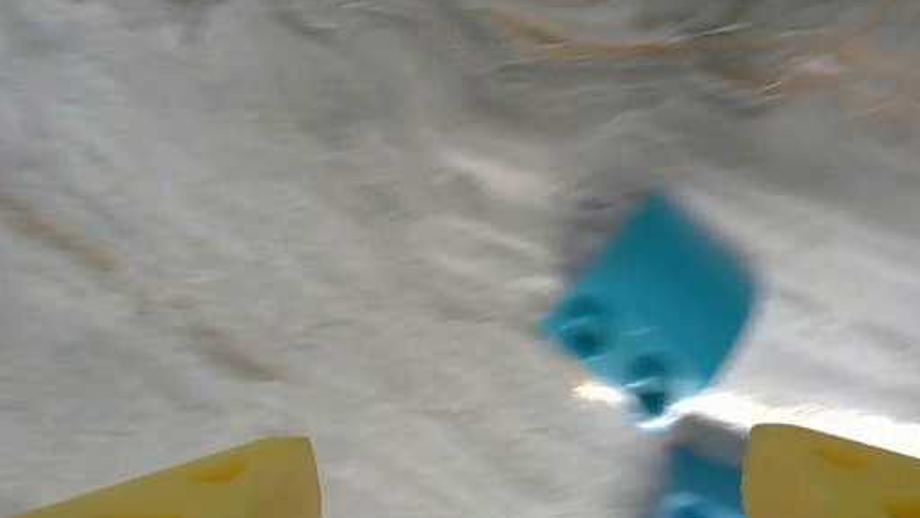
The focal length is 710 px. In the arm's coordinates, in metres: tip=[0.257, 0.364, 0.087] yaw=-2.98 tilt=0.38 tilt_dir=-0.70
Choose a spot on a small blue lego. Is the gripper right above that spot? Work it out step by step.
Small blue lego: pixel (656, 301)
Going straight down, the gripper lands at: (588, 343)
Offset right in the image ≈ 0.012 m
Offset up in the image ≈ 0.007 m
Image right, in the arm's axes = (cos(yaw), sin(yaw)) = (cos(-2.98), sin(-2.98)) = (-0.987, -0.161)
Image up, in the arm's axes = (-sin(yaw), cos(yaw)) = (0.161, -0.987)
Move = offset right · image right + offset up · image up = 0.012 · (-0.987, -0.161) + 0.007 · (0.161, -0.987) = (-0.011, -0.009) m
Goal = tip + move = (0.257, 0.364) + (-0.011, -0.009) = (0.246, 0.355) m
Distance to move = √((-0.011)² + (-0.009)²) = 0.014 m
Lined up (within 0.02 m)? 0.014 < 0.02, so yes
